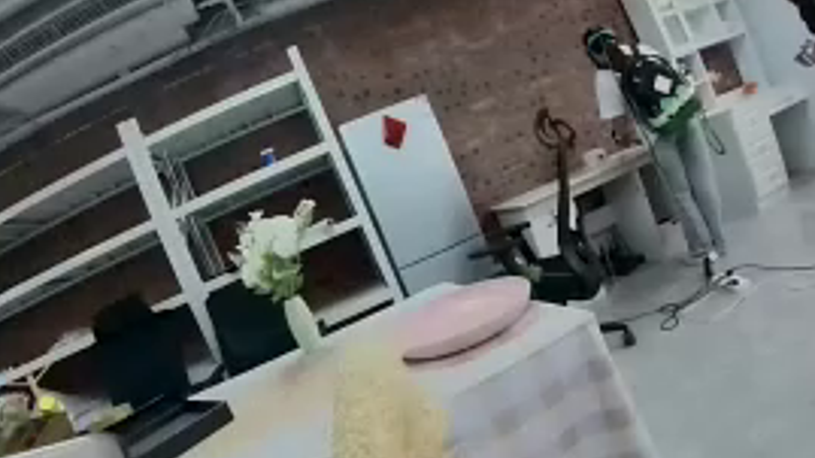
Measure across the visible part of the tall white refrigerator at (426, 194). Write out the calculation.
True size ≈ 51.8 cm
Endpoints: (374, 216), (461, 181)
Size in pixels = √((461 − 374)² + (216 − 181)²) = 94 px
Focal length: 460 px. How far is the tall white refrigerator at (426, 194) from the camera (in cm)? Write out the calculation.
Distance from the camera = focal length × true size / size in pixels = 460 × 51.8 / 94 = 253.5 cm
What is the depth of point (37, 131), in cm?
273.3
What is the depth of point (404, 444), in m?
0.112
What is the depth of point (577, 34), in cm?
317.8
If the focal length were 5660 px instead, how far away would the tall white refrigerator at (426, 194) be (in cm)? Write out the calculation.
Distance from the camera = focal length × true size / size in pixels = 5660 × 51.8 / 94 = 3119.0 cm
